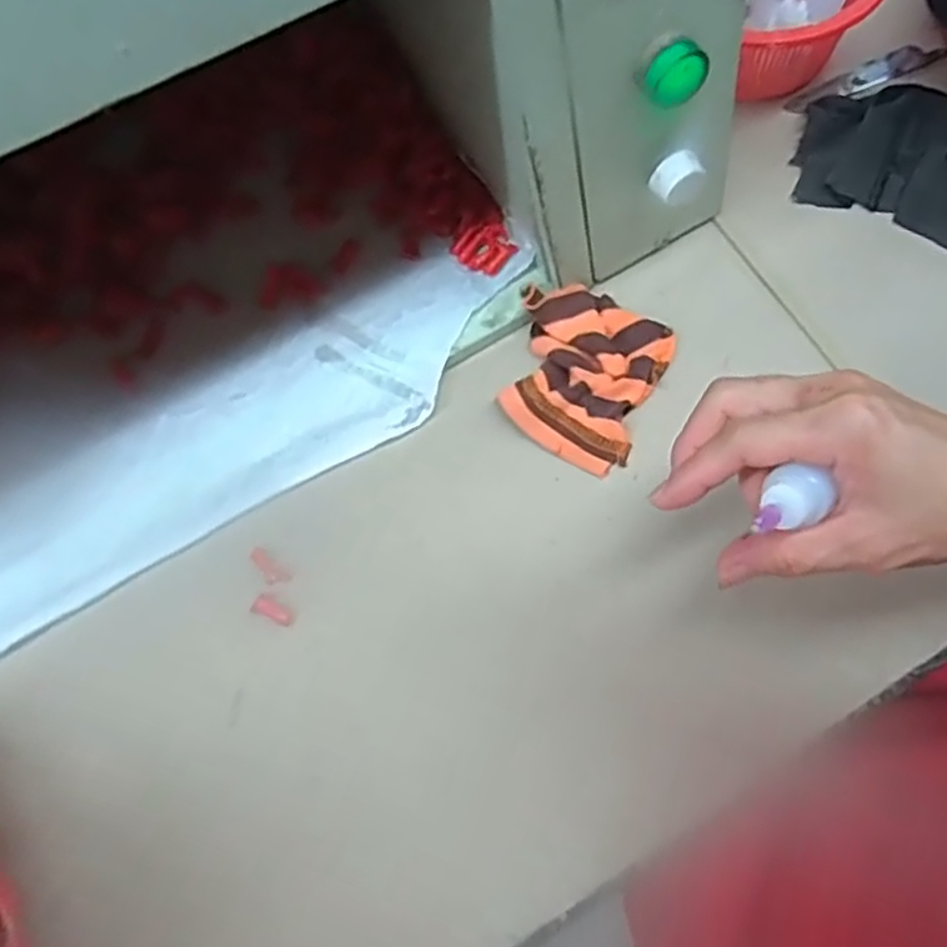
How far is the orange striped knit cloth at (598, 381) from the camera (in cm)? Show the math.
Opposite edges: (610, 298), (543, 448)
Physical span: about 8.6 cm
Span in the image = sqrt((610 - 543)^2 + (448 - 298)^2) = 164 px
Focal length: about 820 px
Depth = focal length * physical span / span in the image = 820 * 8.6 / 164 = 43.0 cm
